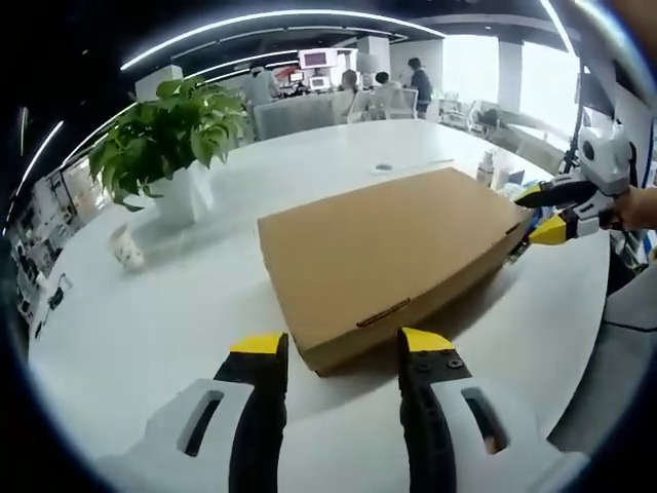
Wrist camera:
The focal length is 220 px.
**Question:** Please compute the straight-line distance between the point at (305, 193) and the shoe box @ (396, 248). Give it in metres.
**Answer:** 0.309 m

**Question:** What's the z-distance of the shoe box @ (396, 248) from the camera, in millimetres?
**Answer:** Looks like 176 mm.

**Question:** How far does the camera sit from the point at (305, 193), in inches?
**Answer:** Roughly 17.5 in from the viewpoint.

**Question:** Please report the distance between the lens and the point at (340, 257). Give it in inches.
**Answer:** 6.8 in or so.

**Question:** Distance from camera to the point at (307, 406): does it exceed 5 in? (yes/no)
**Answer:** Yes

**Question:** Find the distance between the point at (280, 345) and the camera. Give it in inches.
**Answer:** Roughly 3.6 in.

